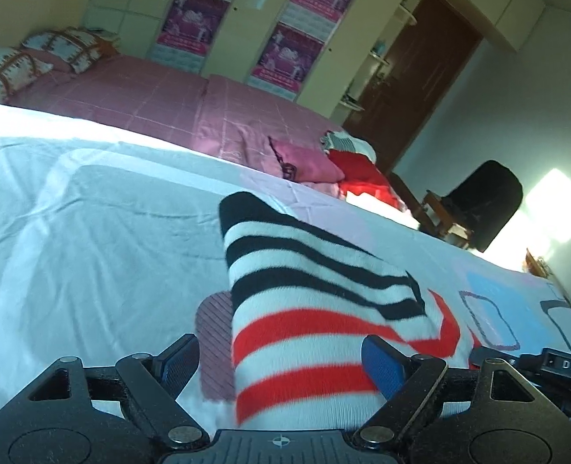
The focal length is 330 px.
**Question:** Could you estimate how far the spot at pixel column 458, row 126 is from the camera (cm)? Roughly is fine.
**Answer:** 297

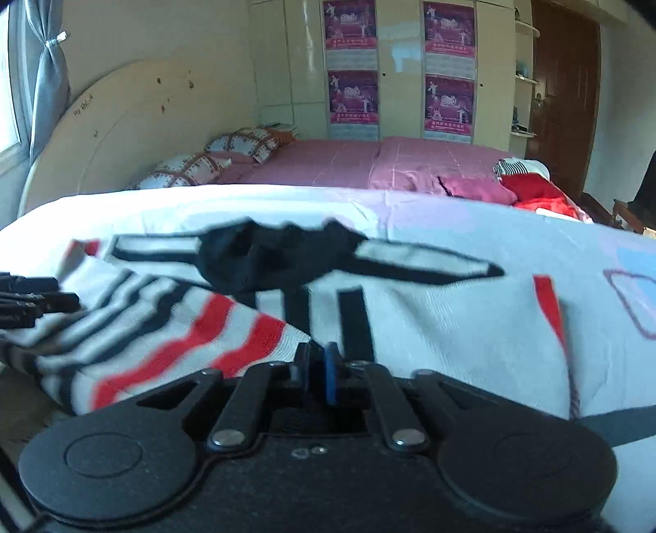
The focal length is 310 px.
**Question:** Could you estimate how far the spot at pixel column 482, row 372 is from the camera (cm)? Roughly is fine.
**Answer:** 15

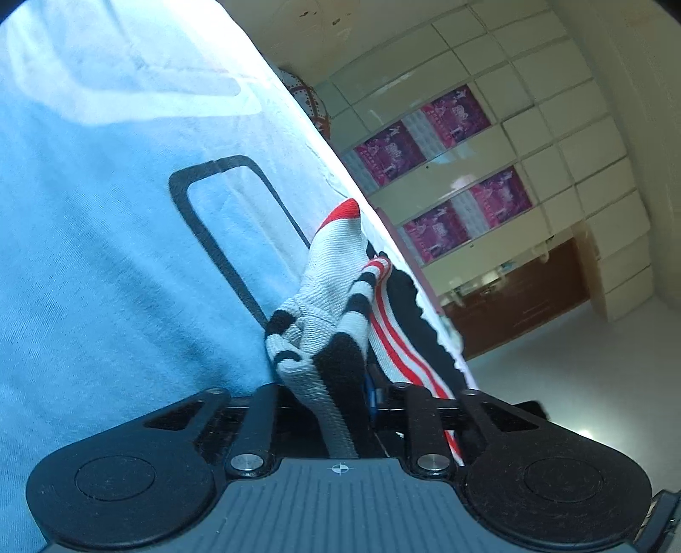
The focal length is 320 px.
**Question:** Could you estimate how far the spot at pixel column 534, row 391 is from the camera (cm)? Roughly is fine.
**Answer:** 281

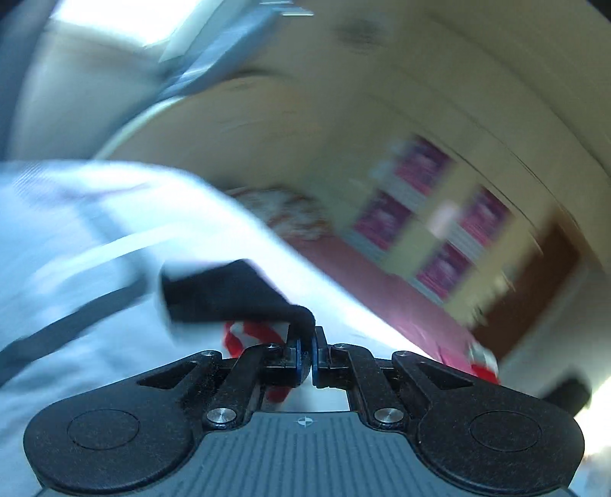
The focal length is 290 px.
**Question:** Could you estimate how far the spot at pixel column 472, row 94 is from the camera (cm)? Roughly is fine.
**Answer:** 206

